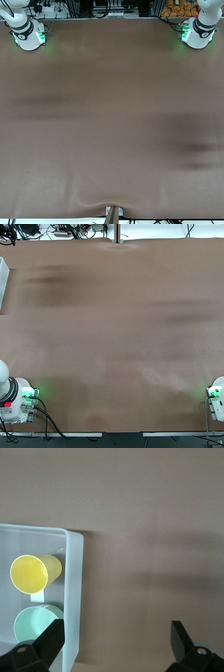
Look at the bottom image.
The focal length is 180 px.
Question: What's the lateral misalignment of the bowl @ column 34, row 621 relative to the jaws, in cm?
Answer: Left by 22.9 cm.

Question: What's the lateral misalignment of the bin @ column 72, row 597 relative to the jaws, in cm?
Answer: Left by 10.8 cm.

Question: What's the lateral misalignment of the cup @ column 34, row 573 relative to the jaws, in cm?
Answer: Left by 19.8 cm.

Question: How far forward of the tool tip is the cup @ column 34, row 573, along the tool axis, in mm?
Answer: About 232 mm.

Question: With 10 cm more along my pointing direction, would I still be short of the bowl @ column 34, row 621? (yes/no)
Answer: Yes.

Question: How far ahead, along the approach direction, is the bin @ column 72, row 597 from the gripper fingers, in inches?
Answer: About 8.1 in.

